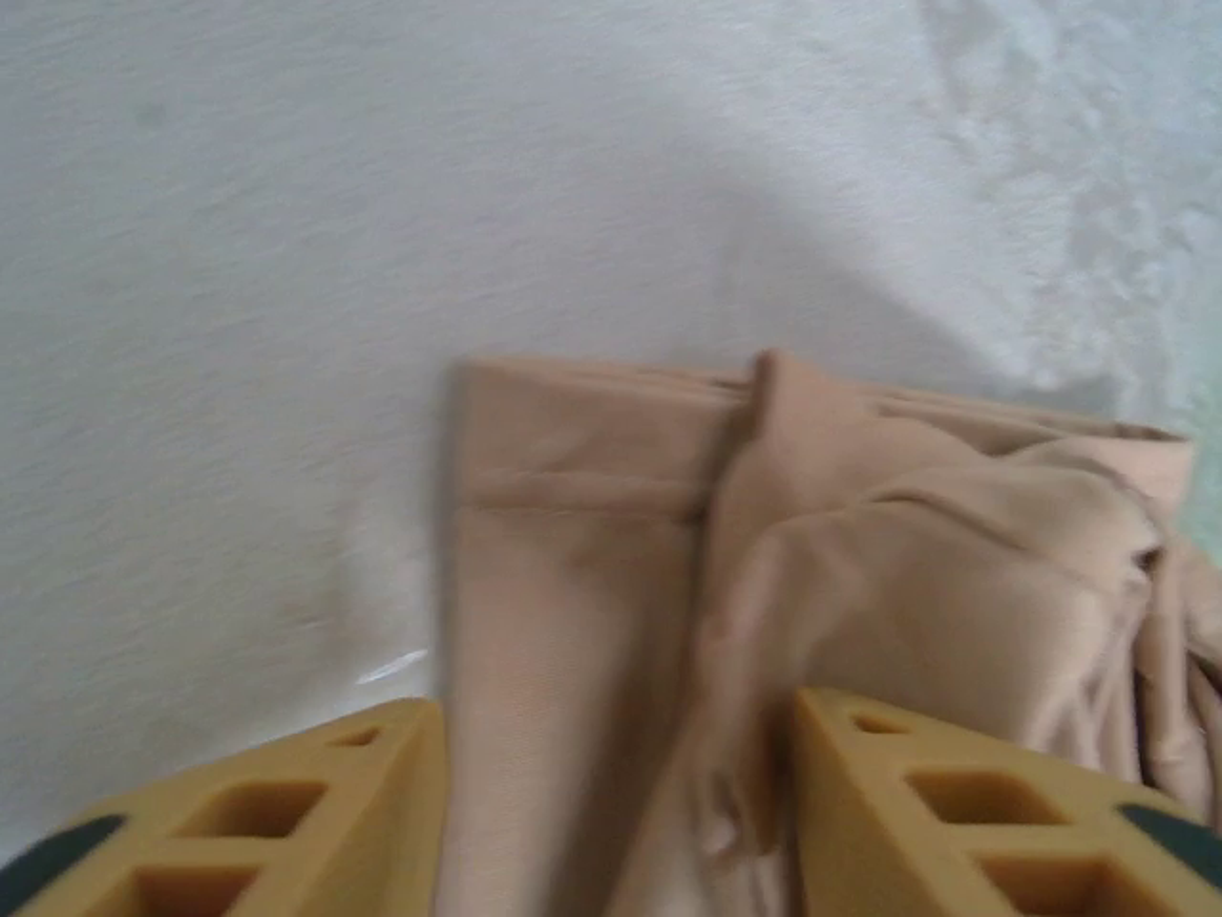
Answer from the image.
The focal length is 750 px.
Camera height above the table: 103 mm.
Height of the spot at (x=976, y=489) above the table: 47 mm.
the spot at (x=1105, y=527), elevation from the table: 59 mm.
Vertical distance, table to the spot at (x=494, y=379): 0 mm.
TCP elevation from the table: 28 mm.
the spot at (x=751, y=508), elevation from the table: 25 mm.
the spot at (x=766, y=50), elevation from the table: 0 mm.
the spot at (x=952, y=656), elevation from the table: 55 mm.
